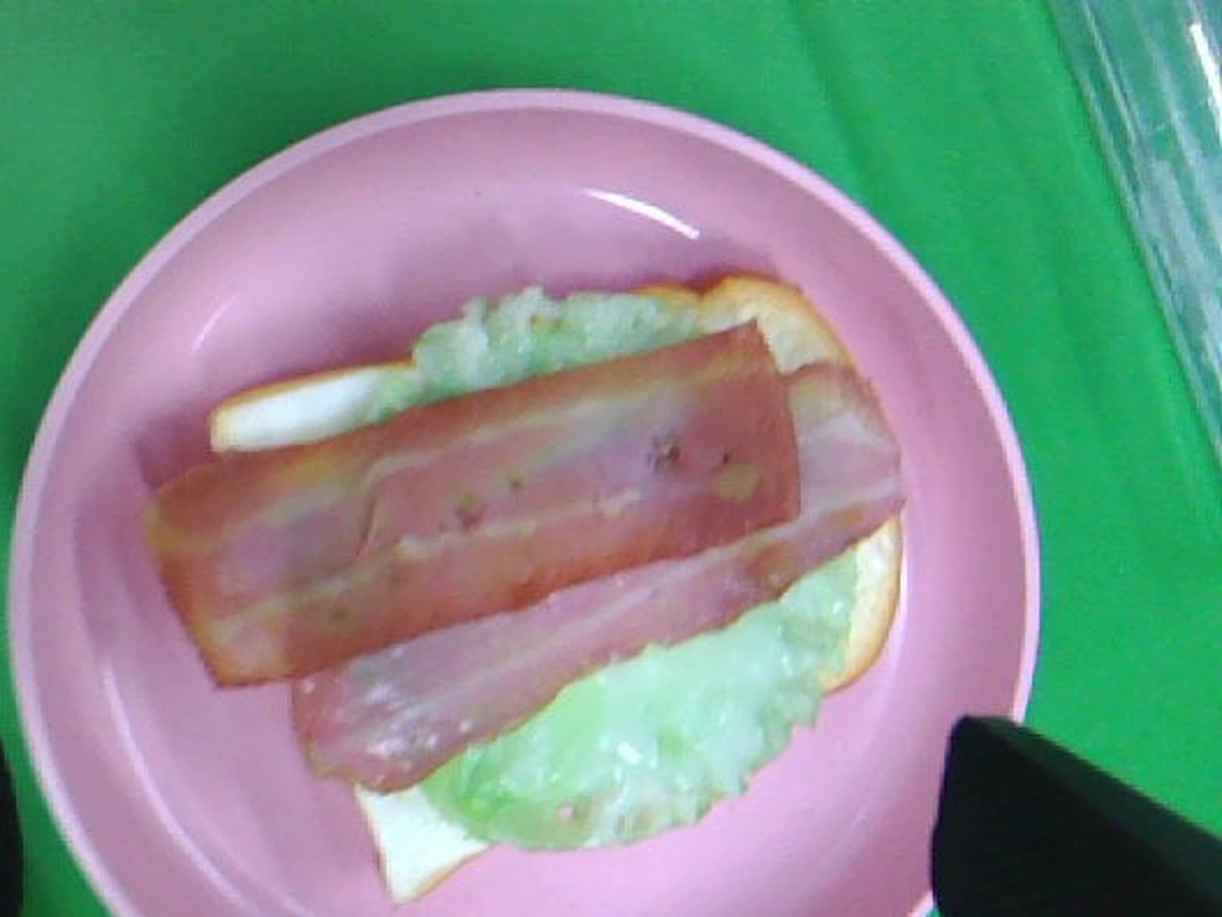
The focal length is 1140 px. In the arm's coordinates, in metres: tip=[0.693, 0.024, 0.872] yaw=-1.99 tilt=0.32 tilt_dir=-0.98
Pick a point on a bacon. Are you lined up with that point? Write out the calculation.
Bacon: pixel (505, 524)
Where the gripper would land: (372, 615)
Offset right in the image ≈ 0.027 m
Offset up in the image ≈ 0.019 m
Image right, in the arm's axes = (cos(yaw), sin(yaw)) = (cos(-1.99), sin(-1.99)) = (-0.407, -0.913)
Image up, in the arm's axes = (-sin(yaw), cos(yaw)) = (0.913, -0.407)
Move = offset right × image right + offset up × image up = 0.027 × (-0.407, -0.913) + 0.019 × (0.913, -0.407) = (0.006, -0.032) m
Target = tip + move = (0.693, 0.024) + (0.006, -0.032) = (0.699, -0.008) m
Distance to move = √(0.006² + (-0.032)²) = 0.033 m
Lined up (within 0.02 m)? 0.033 ≥ 0.02, so no
